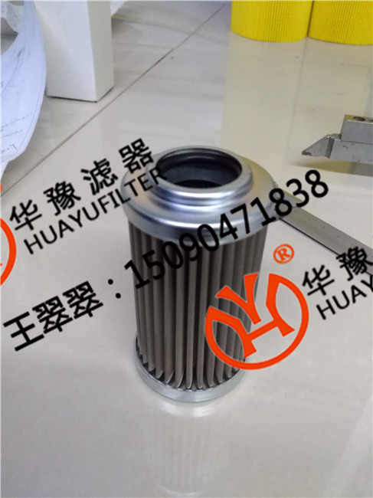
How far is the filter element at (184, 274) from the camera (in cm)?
13.9
